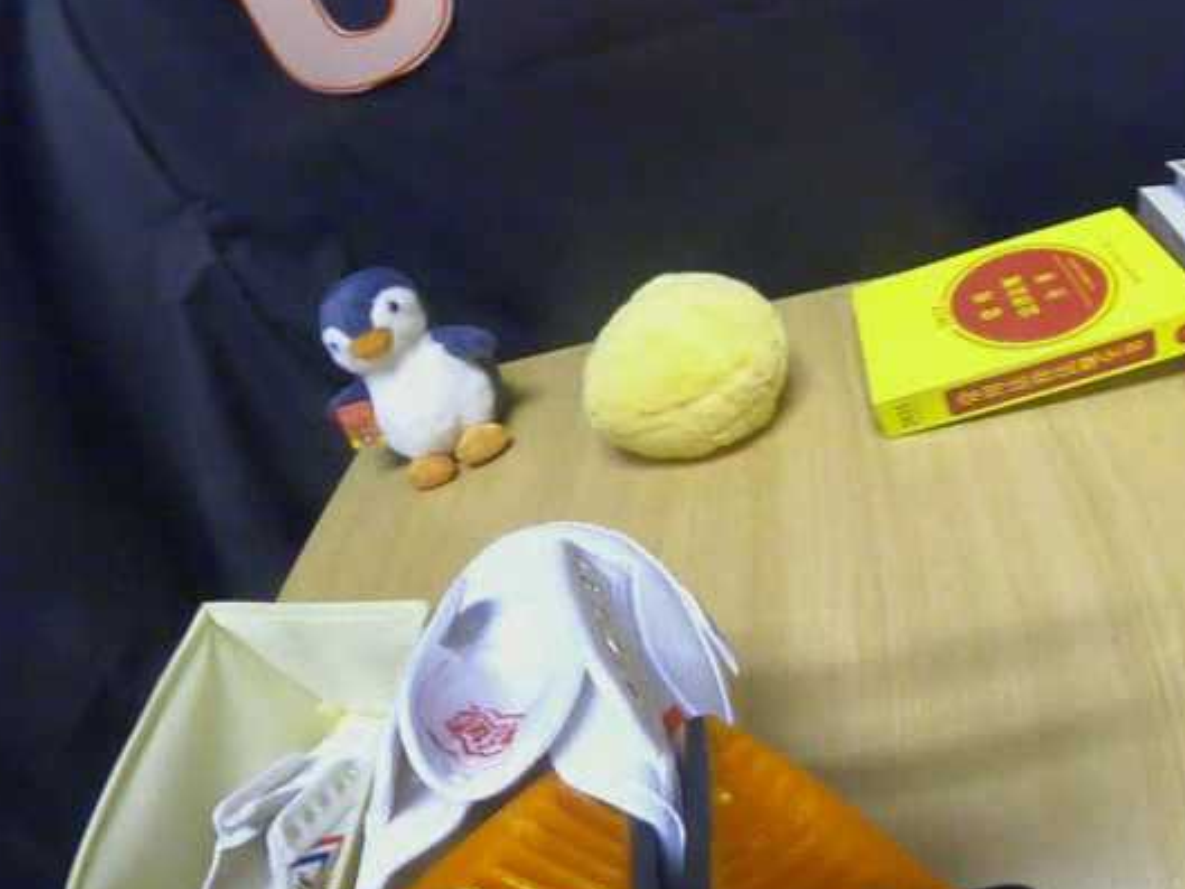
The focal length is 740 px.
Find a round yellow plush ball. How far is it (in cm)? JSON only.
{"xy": [684, 363], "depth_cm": 52.4}
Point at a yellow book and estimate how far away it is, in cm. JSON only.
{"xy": [1027, 314], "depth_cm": 49.8}
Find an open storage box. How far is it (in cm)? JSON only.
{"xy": [196, 751], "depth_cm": 32.7}
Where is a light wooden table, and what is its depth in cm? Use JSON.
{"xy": [1116, 643], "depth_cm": 33.2}
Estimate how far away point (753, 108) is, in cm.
65.2
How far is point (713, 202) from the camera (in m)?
0.734
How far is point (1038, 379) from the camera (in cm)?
47.1
